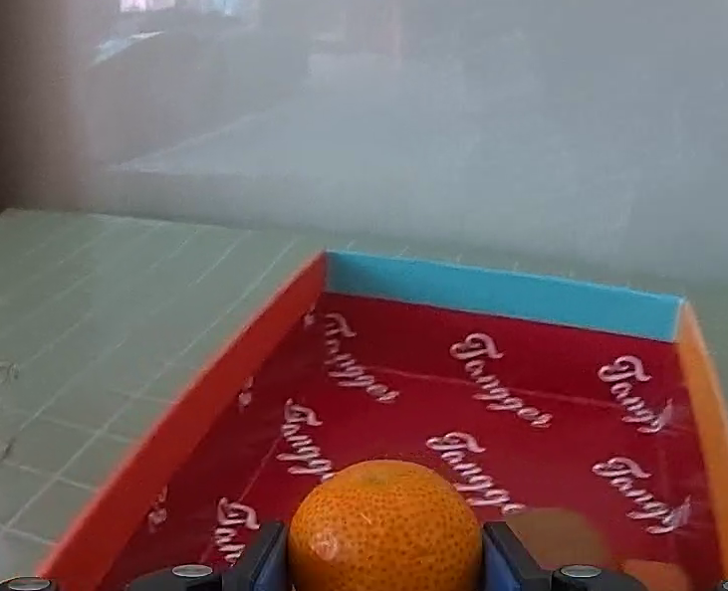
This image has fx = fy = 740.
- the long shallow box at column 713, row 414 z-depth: 22.4 centimetres.
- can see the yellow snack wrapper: NO.
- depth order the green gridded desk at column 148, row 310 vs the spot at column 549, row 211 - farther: The spot at column 549, row 211.
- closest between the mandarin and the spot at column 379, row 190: The mandarin.
